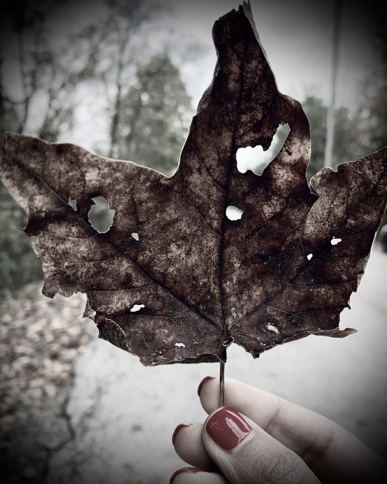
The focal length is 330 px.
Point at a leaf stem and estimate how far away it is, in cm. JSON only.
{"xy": [222, 384], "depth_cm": 11.1}
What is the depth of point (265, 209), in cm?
10.0
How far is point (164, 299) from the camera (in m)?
0.104
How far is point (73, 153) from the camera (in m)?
0.094
